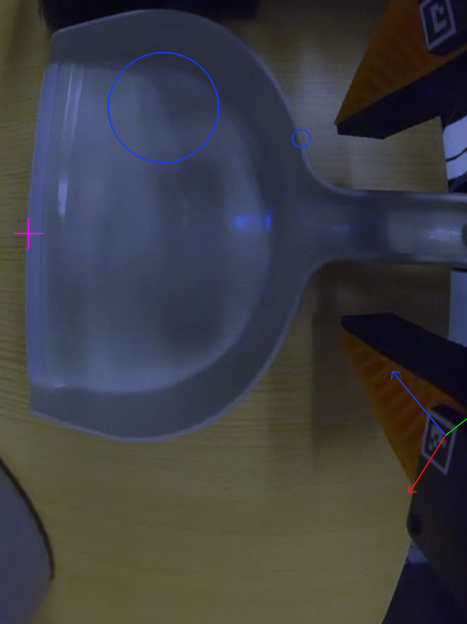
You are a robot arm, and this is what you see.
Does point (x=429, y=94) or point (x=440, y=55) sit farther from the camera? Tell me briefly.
Point (x=429, y=94).

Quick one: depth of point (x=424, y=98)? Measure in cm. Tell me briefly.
Around 9.1 cm.

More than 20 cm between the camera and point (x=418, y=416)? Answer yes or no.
no

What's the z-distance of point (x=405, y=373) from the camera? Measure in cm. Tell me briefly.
Looks like 10.0 cm.

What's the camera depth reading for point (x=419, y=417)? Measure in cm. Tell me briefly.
That's 9.3 cm.

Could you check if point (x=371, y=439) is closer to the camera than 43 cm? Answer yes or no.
yes

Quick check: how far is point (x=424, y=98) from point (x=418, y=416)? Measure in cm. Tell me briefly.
Just about 8.6 cm.

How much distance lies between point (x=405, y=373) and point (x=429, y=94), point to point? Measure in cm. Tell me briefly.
Approximately 7.5 cm.

